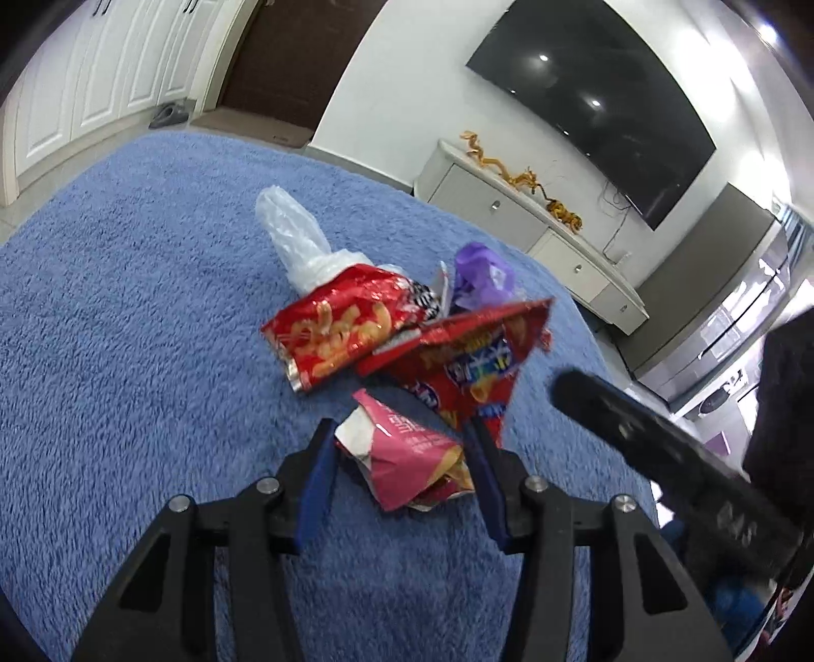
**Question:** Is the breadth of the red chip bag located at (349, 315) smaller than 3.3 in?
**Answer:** yes

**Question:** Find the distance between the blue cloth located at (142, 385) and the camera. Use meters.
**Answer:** 0.094 m

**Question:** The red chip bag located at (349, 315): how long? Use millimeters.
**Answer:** 68 mm

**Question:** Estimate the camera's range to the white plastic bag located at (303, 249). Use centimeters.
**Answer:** 14.4 cm

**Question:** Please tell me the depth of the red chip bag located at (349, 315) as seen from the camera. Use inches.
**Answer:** 5.1 in

